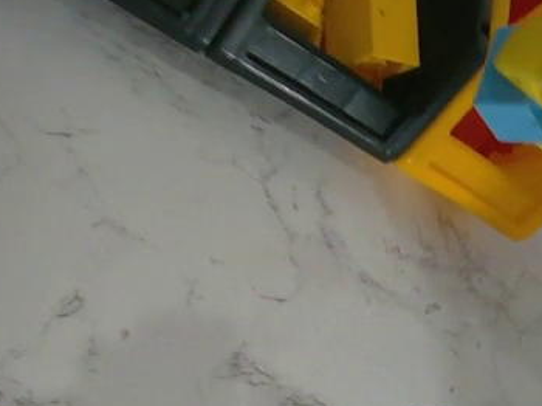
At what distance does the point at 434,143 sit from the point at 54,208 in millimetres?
195

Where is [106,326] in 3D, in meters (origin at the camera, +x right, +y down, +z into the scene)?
(-0.068, 0.051, 0.242)

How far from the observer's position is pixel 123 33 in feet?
0.901

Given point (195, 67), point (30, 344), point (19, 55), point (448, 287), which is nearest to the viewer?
point (30, 344)

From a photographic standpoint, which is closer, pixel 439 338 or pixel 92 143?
pixel 92 143

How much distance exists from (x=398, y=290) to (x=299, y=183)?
0.297 feet

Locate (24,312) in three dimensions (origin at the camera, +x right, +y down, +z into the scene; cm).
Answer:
(-9.5, 4.2, 22.2)

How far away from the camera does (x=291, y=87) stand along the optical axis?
0.289 m

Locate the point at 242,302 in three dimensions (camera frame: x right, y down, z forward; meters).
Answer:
(-0.014, 0.048, 0.287)

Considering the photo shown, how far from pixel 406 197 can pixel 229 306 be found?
147 mm

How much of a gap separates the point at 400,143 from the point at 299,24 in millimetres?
80

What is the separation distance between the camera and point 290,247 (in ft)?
1.024

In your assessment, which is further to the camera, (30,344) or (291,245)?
(291,245)

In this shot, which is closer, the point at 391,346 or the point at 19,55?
the point at 19,55

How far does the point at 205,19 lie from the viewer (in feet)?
0.836

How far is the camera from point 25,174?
23.3cm

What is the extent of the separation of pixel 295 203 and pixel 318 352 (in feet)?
0.254

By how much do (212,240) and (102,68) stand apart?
0.092 meters

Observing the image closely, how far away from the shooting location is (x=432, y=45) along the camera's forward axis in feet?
1.072

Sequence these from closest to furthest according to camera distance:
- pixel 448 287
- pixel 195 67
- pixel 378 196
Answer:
pixel 195 67
pixel 378 196
pixel 448 287

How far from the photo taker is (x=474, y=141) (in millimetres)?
385

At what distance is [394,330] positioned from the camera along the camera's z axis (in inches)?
13.71

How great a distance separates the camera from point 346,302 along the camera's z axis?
0.329 meters
